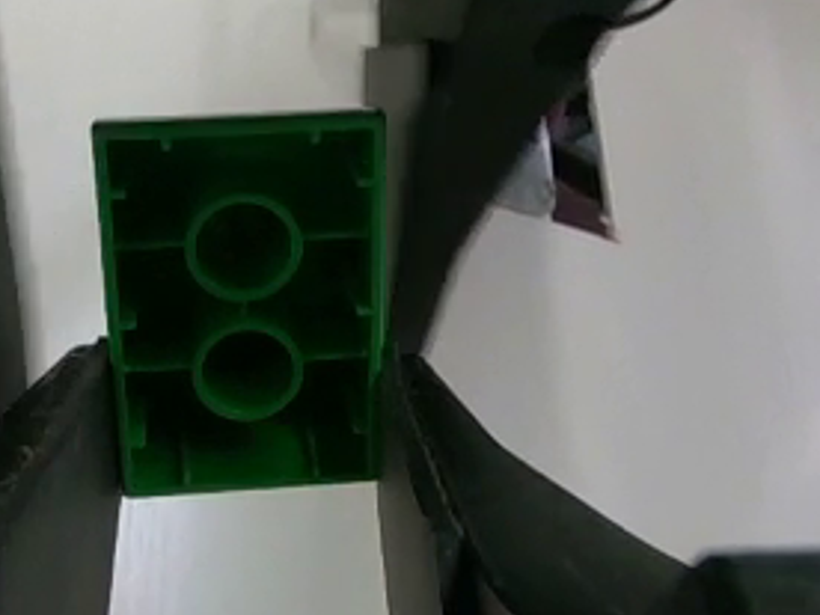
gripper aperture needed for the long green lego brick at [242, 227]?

Roughly 3.2 centimetres

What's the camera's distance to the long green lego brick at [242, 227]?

Roughly 13.9 centimetres

